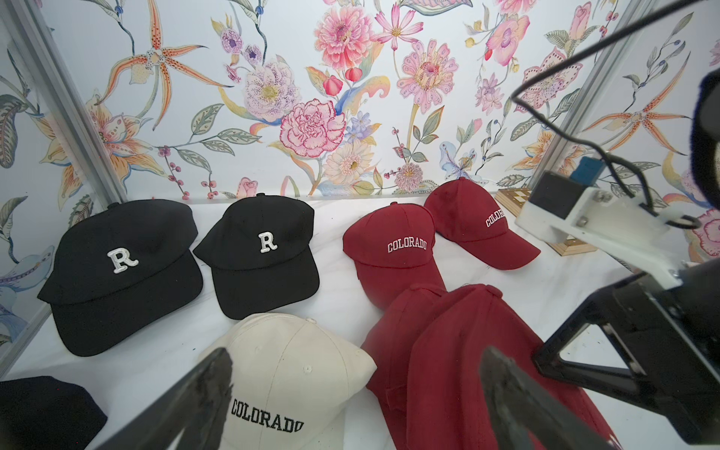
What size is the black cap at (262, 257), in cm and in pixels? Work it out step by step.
Real size ~ 19.2 cm
Edge pixels: (243, 198), (278, 306)
Size in pixels = sqrt((278 - 243)**2 + (306 - 198)**2) = 114 px
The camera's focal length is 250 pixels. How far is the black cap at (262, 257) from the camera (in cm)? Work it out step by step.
Distance from the camera = focal length * real size / size in pixels = 250 * 19.2 / 114 = 42.1 cm
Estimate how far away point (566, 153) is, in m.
0.783
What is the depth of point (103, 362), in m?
0.319
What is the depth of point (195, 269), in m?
0.429
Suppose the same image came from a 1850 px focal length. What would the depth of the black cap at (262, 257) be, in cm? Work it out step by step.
Distance from the camera = focal length * real size / size in pixels = 1850 * 19.2 / 114 = 311.6 cm
